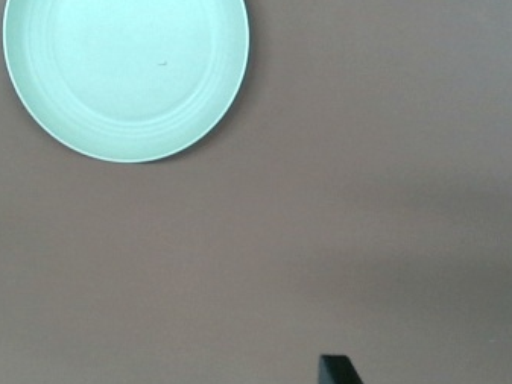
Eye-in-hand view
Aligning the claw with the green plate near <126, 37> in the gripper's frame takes 44 mm left and 120 mm up.
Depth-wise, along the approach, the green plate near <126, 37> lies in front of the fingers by 402 mm.
